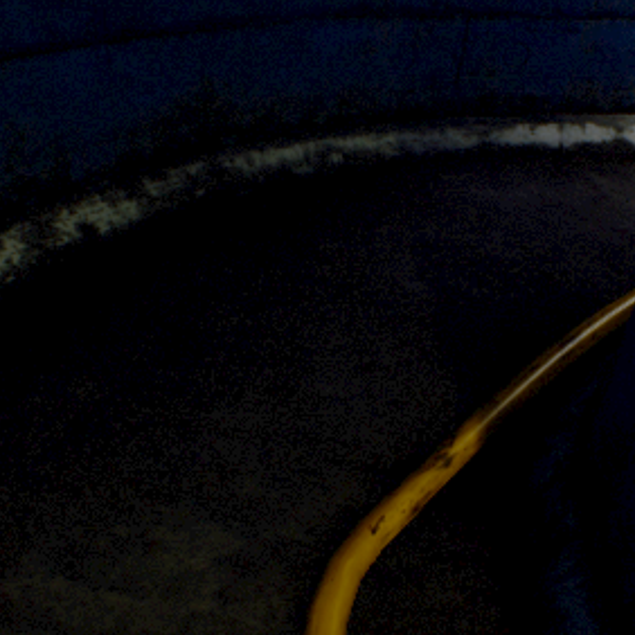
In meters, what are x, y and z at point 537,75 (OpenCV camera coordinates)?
(1.08, -1.15, 3.56)

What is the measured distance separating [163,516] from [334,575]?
1.36 feet

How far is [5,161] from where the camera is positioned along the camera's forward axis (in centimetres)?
225

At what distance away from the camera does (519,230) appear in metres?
2.92

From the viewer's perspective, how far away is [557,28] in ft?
11.4

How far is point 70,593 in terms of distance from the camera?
1.37 meters

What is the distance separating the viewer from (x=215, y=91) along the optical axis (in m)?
2.81

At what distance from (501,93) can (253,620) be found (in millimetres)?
2929

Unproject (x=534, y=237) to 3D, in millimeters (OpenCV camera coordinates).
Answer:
(881, -307, 2877)

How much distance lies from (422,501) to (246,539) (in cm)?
40

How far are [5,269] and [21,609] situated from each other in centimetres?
119

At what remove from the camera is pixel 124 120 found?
2.59 m

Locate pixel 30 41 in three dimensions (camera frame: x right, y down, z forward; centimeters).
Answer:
(-81, -77, 220)

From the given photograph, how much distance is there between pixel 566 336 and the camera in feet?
7.05

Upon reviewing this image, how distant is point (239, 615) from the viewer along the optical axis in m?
1.35

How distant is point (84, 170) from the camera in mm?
2512
